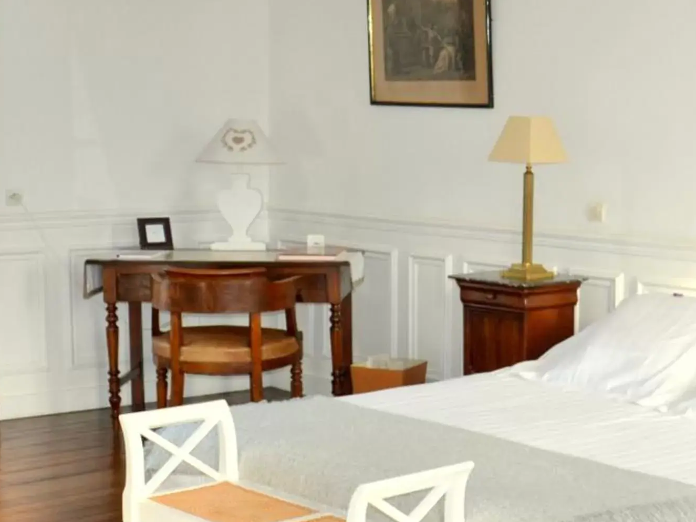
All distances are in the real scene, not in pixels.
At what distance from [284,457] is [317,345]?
323 centimetres

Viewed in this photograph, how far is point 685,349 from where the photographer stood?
15.3 feet

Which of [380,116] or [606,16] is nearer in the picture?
[606,16]

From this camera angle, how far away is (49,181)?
6.79m

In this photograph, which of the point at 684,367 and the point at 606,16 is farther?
the point at 606,16

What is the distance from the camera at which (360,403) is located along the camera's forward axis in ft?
15.0

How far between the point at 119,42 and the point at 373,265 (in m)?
1.58

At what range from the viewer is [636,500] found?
134 inches

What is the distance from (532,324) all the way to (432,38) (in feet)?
5.09

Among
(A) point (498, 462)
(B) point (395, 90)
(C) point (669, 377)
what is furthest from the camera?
(B) point (395, 90)

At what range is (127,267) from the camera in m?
6.46

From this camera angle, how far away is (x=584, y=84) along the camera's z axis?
5.69 m

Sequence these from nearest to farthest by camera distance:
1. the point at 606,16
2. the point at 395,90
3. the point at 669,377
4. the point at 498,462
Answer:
the point at 498,462 < the point at 669,377 < the point at 606,16 < the point at 395,90

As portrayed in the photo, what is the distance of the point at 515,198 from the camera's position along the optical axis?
603cm

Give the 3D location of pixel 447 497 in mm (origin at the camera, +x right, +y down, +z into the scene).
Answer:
(220, 523, 3235)

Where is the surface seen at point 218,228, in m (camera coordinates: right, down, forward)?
(-0.63, -0.16, 7.28)

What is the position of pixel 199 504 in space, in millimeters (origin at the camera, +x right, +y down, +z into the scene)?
(-369, 612, 3727)

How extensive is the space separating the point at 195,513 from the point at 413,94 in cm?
324

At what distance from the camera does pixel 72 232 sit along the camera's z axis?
22.5 ft

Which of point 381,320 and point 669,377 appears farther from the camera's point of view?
point 381,320

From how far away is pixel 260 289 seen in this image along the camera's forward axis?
19.3 ft

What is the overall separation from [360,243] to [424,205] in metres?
0.46

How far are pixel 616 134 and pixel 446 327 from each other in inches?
50.4
